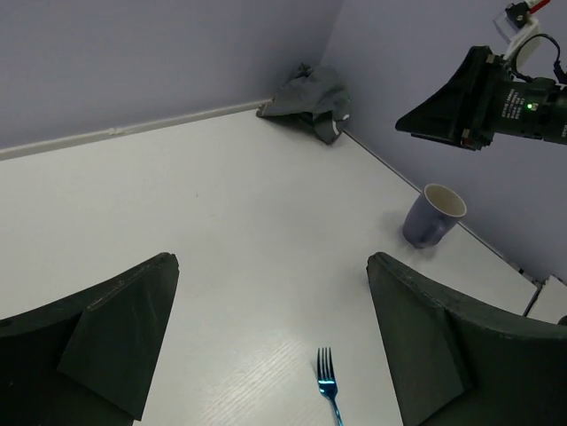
Input: Where in the image do you see the fork, and how far from the camera (in inches)?
Output: 330,387, 17in
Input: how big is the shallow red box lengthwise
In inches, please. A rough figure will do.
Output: not in frame
Input: How long is the cup in actual size? In inches, please. A rough figure will do.
Output: 5
